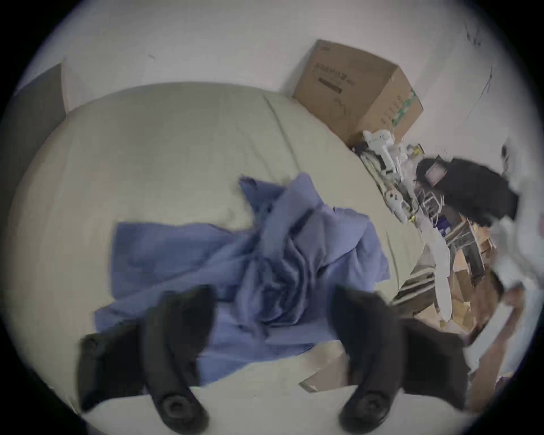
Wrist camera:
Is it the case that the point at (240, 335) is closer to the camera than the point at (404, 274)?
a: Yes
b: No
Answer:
a
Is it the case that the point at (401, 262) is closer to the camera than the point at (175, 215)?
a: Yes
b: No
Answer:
b
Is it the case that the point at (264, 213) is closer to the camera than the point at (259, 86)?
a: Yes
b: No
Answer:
a
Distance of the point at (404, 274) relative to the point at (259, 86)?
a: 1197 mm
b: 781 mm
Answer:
a
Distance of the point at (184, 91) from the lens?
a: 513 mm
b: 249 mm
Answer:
a
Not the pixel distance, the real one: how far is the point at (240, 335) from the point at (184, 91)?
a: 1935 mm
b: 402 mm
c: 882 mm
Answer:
c
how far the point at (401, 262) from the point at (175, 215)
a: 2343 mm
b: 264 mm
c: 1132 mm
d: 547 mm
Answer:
d
